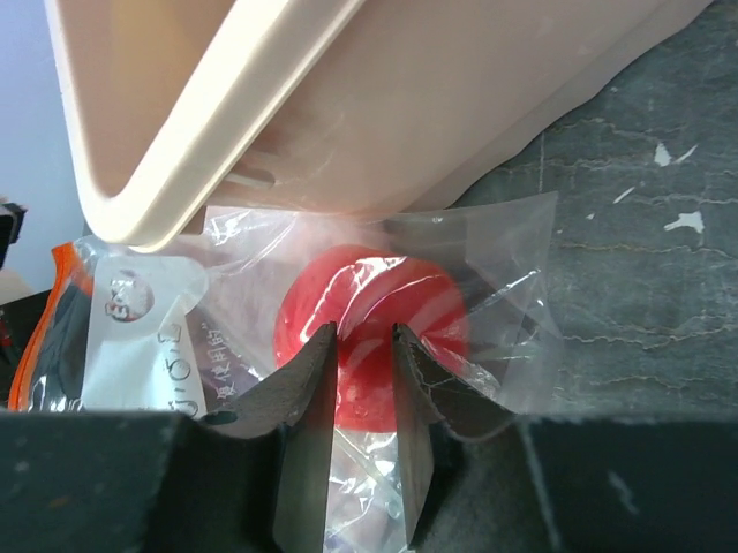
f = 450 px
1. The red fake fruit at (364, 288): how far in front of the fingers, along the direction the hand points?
2.0 cm
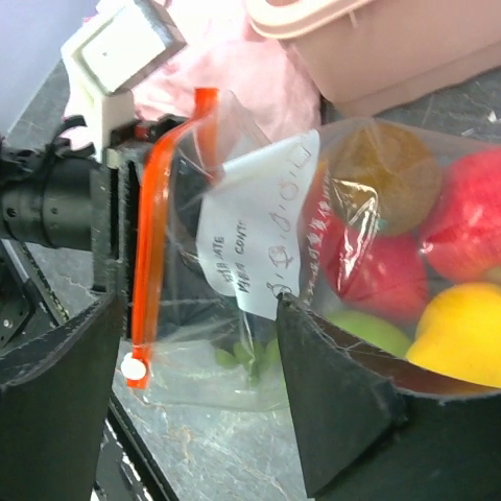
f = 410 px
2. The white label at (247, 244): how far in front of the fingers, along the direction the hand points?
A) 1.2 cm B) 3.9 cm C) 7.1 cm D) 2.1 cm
B)
